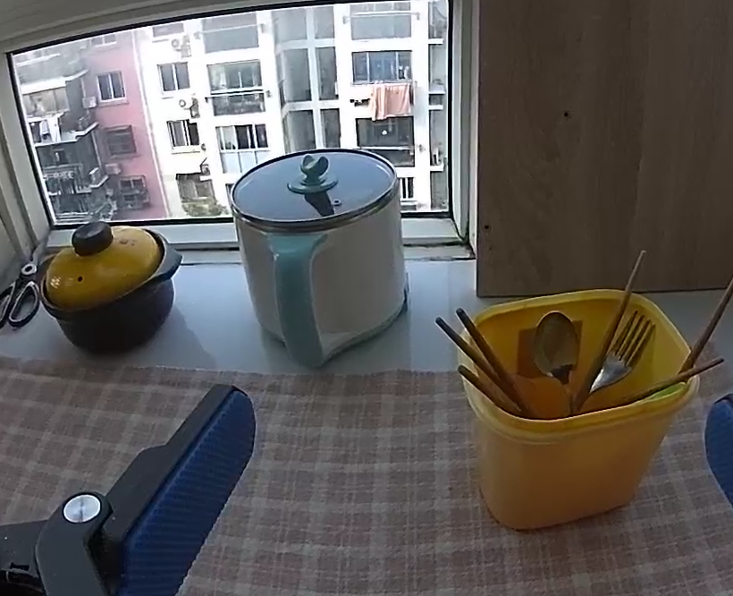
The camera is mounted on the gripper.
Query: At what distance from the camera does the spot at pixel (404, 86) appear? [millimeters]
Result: Somewhere near 628 millimeters.
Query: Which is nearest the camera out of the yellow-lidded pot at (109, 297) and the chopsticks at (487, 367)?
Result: The chopsticks, I think.
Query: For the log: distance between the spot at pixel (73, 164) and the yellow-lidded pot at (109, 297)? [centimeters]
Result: 32.2 centimeters
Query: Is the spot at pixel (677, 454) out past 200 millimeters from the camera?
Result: Yep
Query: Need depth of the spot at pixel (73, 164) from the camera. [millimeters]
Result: 723 millimeters from the camera.
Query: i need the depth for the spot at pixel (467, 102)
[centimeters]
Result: About 58.4 centimeters.
